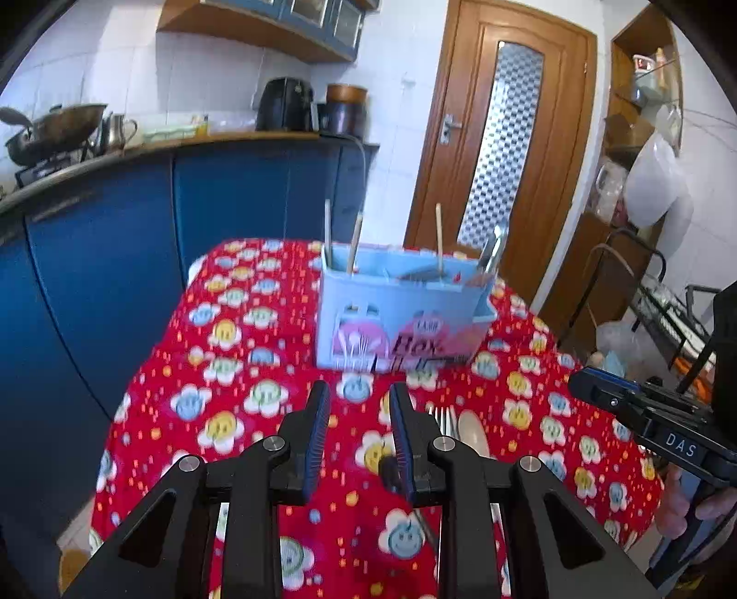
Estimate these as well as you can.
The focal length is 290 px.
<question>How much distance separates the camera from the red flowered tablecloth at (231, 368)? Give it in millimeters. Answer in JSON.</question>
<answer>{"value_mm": 262}</answer>
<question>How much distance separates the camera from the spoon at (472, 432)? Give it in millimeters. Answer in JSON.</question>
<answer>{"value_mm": 229}</answer>
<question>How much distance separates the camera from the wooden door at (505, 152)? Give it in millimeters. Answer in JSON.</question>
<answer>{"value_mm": 1189}</answer>
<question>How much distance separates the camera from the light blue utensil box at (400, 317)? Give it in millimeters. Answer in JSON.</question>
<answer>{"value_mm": 257}</answer>
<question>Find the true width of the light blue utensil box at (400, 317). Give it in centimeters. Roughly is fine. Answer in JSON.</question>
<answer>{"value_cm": 13}</answer>
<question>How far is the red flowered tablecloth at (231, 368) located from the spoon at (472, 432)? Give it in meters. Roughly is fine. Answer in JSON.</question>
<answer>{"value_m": 0.24}</answer>
